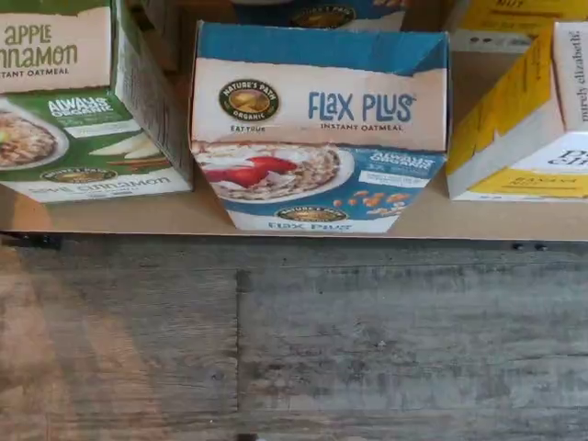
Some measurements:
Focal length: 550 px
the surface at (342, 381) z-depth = 20.6 in
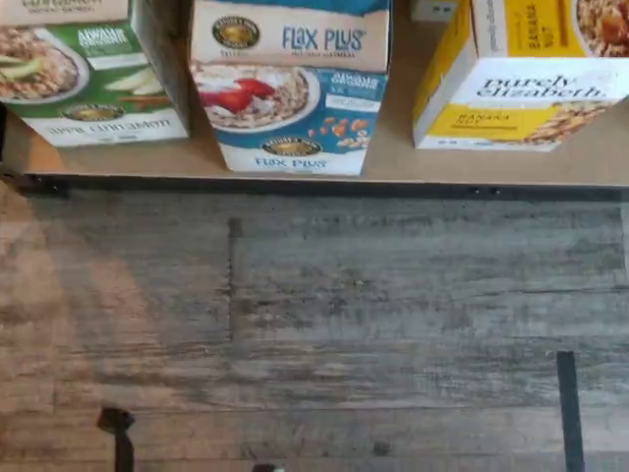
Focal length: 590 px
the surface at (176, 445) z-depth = 23.9 in
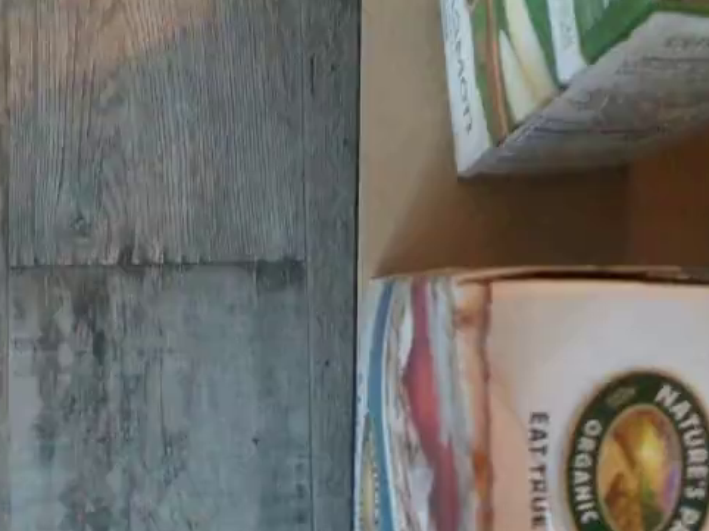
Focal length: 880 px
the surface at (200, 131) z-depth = 16.0 in
